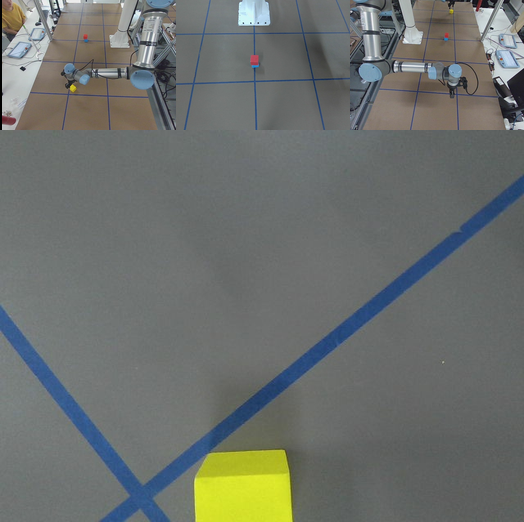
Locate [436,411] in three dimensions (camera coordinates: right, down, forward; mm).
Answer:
(113, 54, 245)

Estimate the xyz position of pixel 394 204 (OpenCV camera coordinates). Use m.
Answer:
(0.088, -0.082, 0.251)

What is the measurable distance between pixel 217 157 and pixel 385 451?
8.76 inches

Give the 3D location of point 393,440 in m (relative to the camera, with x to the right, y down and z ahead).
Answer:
(0.084, 0.073, 0.245)

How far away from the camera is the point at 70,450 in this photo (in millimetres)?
248

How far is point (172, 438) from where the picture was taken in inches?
9.74

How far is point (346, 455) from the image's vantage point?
0.245 metres

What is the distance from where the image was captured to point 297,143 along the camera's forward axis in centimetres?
25.4

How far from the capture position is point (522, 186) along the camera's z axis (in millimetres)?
250

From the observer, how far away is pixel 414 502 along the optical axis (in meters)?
0.243

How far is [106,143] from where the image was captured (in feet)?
0.839

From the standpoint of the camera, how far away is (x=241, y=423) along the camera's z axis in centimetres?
24.7

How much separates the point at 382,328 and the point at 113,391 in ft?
0.593

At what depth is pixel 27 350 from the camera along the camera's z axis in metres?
0.251

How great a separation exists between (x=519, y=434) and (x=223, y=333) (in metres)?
0.202

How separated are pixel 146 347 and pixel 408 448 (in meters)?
0.182

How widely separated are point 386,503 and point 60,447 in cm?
21.4

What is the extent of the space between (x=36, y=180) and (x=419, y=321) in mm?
272
